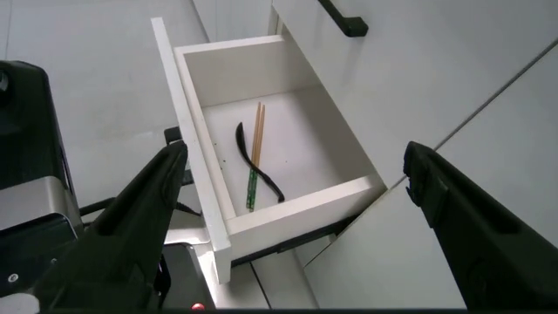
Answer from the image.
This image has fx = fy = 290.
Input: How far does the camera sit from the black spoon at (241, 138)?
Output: 540 millimetres
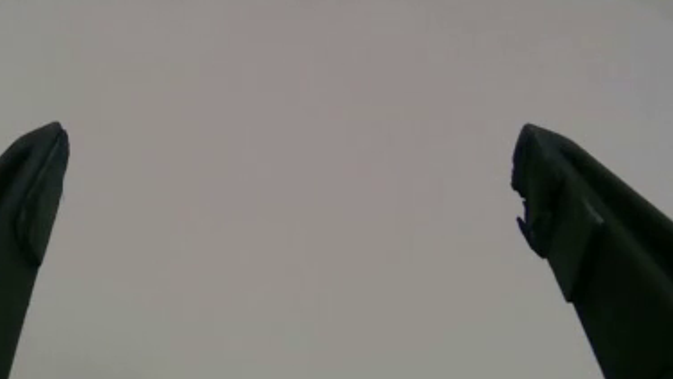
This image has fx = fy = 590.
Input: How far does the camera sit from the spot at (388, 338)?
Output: 330 millimetres
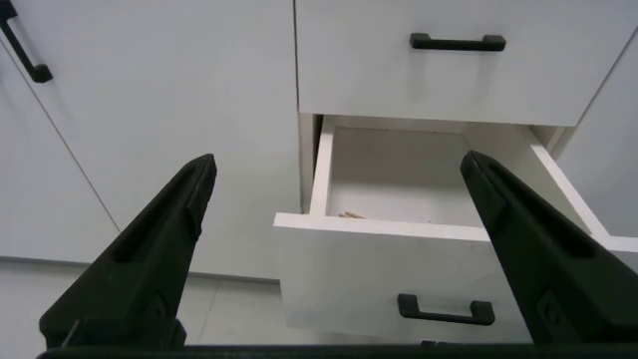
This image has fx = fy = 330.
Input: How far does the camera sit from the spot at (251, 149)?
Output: 482 millimetres
